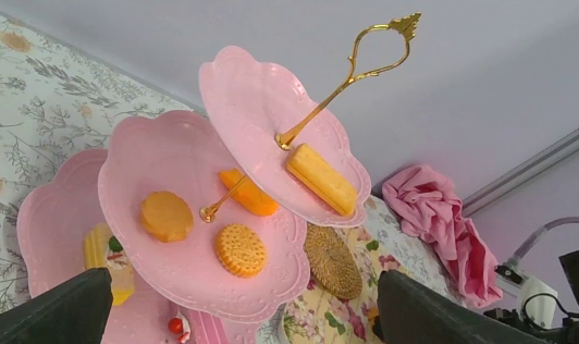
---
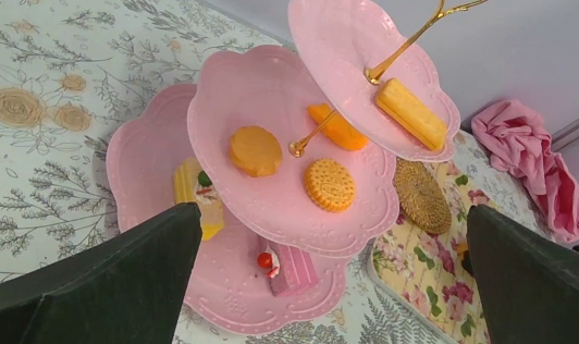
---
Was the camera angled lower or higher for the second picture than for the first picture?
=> Lower
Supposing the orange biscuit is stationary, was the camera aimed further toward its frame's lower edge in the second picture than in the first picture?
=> Yes
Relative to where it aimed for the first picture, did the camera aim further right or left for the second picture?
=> Left
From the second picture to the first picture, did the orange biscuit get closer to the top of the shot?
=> No
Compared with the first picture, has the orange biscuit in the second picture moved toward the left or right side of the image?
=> Right
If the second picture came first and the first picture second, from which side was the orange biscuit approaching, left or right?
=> Right
